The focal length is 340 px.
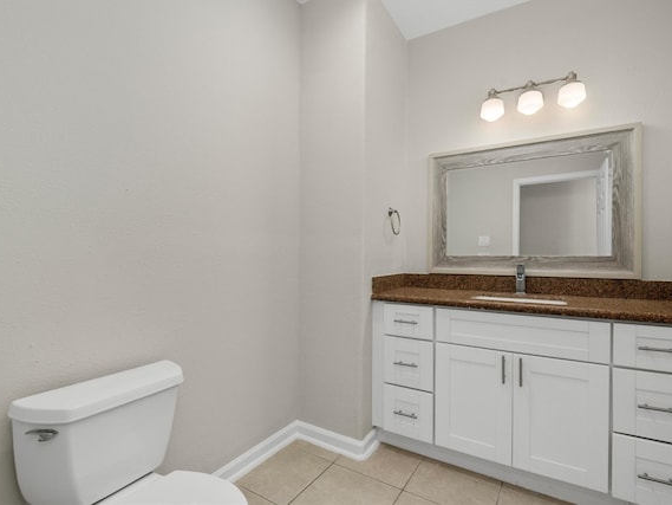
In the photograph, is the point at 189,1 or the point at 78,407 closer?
the point at 78,407

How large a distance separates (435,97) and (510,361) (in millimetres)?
1764

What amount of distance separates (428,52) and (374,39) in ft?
1.93

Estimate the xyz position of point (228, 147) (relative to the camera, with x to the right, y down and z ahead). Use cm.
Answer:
(-52, -51, 164)

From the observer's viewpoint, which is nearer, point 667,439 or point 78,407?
point 78,407

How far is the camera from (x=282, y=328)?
6.43 feet

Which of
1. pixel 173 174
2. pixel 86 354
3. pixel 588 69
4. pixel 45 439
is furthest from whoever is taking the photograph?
pixel 588 69

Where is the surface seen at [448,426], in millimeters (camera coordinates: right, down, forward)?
(574, 886, 1705)

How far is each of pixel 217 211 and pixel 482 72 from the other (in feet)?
6.19

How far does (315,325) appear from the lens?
2013 mm

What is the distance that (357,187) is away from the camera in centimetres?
188

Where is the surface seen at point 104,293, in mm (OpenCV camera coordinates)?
(-808, 145, 1198)

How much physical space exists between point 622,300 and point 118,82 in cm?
244

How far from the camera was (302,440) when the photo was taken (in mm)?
2001

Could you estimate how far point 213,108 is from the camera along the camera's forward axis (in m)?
1.57

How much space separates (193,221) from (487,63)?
2.05 metres

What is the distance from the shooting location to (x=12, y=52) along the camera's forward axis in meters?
1.00

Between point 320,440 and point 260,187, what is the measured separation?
1478 millimetres

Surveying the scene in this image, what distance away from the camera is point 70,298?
112cm

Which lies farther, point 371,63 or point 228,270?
point 371,63

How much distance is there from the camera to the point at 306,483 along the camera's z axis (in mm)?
1634

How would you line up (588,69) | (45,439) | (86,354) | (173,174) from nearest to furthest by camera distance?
1. (45,439)
2. (86,354)
3. (173,174)
4. (588,69)

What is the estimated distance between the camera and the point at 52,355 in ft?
3.53
